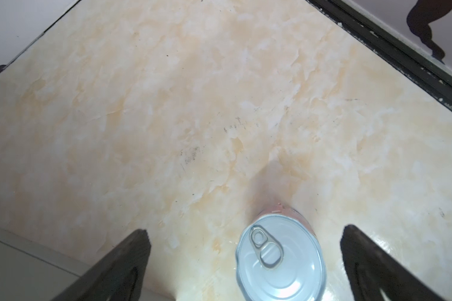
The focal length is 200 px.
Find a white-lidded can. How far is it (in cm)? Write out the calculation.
Location: (280, 266)
Edges: (236, 259), (322, 255)
Apparent size = √((322 - 236)² + (259 - 255)²) = 86 px
True size ≈ 7.0 cm
Depth = focal length × true size / apparent size = 200 × 7.0 / 86 = 16.3 cm
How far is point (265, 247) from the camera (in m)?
0.166
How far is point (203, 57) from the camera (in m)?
0.307
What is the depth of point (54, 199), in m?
0.301
